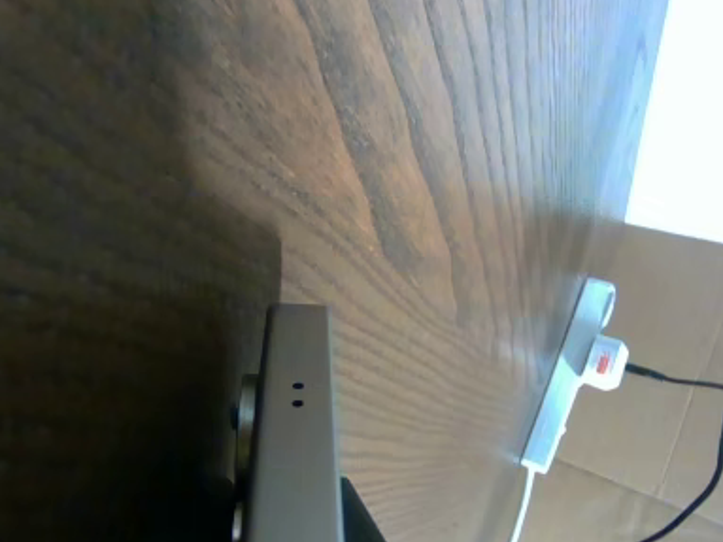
I want to know how far pixel [610, 541] is from the camera. A rough figure will do.

About 39 in from the camera.

I want to know how far pixel [638, 114] is from the camera. A rough figure will do.

26 in from the camera.

What's the distance to pixel [134, 10] from the camera position? A rough figure will do.

It's about 2 in away.

Measure the straight-line distance from pixel [134, 10] to pixel [520, 257]. A rough figure will do.

Somewhere around 9 in.

